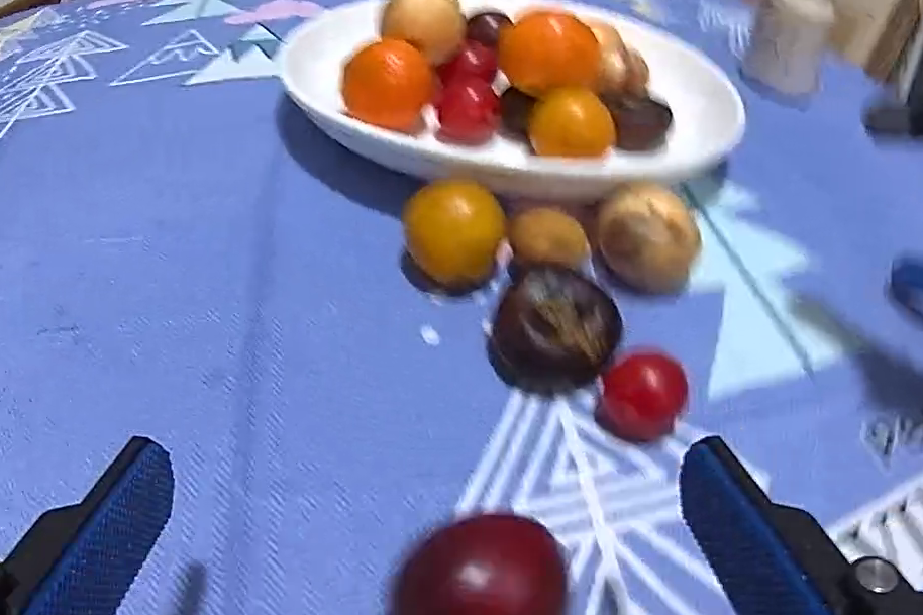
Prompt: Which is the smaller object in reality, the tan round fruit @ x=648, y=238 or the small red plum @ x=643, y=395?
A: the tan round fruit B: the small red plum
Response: B: the small red plum

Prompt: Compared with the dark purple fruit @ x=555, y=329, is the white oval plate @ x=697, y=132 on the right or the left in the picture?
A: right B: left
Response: A: right

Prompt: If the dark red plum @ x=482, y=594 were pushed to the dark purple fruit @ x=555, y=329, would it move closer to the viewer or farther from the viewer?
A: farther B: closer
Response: A: farther

